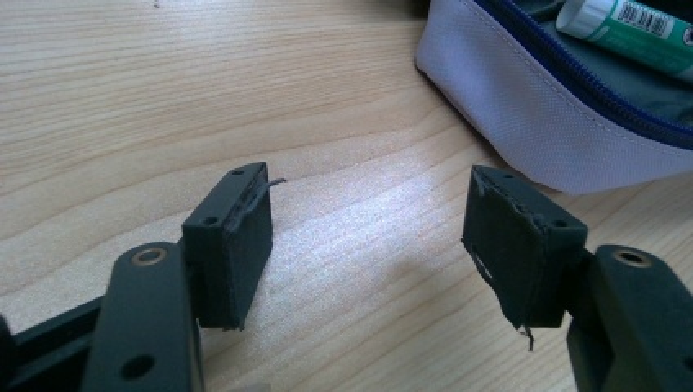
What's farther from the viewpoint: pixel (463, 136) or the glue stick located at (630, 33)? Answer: The glue stick located at (630, 33).
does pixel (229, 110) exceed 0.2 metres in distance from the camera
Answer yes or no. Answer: No.
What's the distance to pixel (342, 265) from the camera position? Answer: 0.108 metres.
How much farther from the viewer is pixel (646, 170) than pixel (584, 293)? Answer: 0.056 metres.
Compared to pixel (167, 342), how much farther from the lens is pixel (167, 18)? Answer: 0.090 metres.
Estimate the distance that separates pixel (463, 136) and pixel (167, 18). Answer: 0.128 metres.
